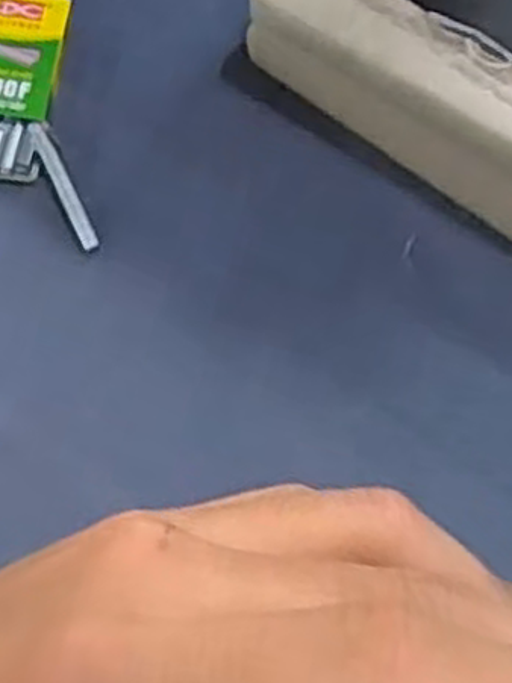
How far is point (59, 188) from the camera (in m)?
0.768
